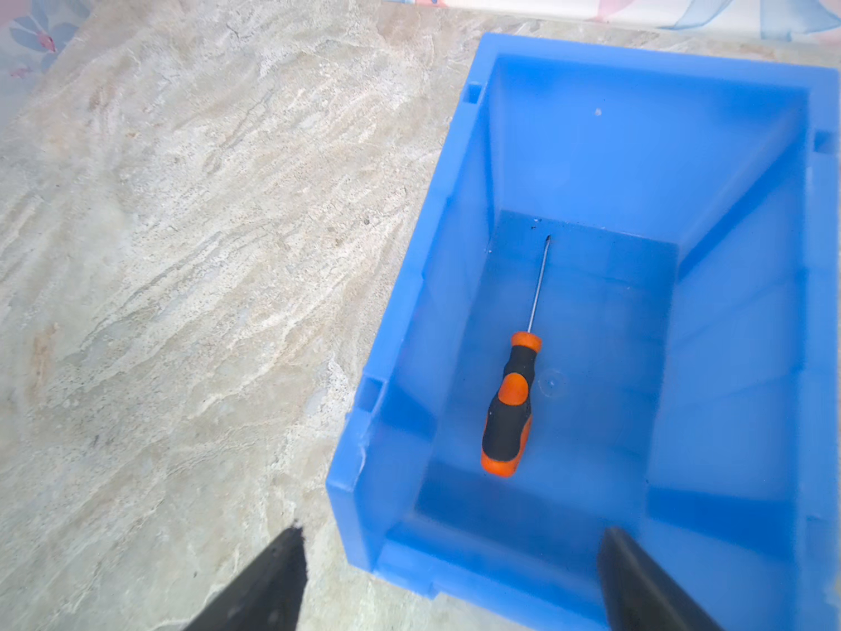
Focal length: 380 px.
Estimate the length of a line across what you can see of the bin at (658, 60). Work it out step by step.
Physical span ≈ 16.2 cm
Opposite edges: (370, 351), (837, 352)
Span in pixels = √((837 - 370)² + (352 - 351)²) = 467 px
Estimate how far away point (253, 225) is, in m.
0.31
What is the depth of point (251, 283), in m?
0.29
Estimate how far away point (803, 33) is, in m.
0.30
